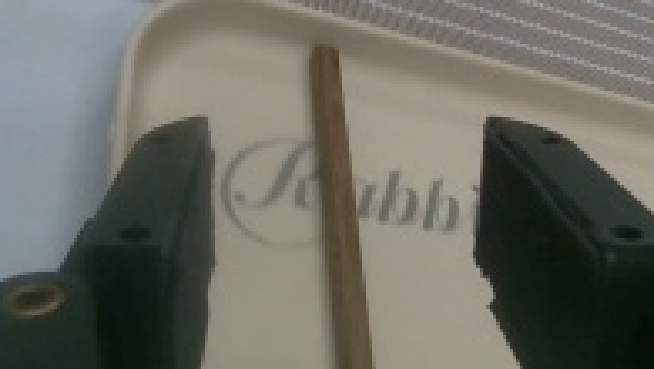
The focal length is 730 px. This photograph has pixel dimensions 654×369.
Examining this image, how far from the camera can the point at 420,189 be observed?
0.20m

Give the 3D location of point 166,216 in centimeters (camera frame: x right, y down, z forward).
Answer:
(-1.8, 0.4, 8.1)

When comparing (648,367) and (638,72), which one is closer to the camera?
(648,367)

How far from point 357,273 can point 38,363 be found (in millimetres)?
117

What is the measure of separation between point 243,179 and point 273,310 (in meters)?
0.03

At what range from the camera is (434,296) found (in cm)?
18.6

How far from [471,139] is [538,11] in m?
0.09

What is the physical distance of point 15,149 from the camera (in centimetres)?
15.6

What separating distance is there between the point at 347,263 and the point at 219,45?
0.07 metres

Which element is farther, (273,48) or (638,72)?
(638,72)

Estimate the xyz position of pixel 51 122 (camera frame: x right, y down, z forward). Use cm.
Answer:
(-6.4, -1.4, 16.3)

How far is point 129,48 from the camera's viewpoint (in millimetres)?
166

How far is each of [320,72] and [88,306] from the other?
0.14 m

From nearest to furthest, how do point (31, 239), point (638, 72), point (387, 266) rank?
point (31, 239)
point (387, 266)
point (638, 72)

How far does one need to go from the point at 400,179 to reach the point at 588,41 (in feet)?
0.43

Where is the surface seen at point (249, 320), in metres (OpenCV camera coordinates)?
(-0.017, 0.029, 0.159)

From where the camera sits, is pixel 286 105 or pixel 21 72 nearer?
pixel 21 72

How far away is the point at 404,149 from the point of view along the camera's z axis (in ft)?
0.68

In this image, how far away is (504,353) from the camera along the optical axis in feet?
0.62

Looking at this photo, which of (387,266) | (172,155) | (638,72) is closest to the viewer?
(172,155)

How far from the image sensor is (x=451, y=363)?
179mm

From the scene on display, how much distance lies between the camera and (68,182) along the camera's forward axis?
6.21 inches

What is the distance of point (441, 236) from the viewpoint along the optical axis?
0.20 m
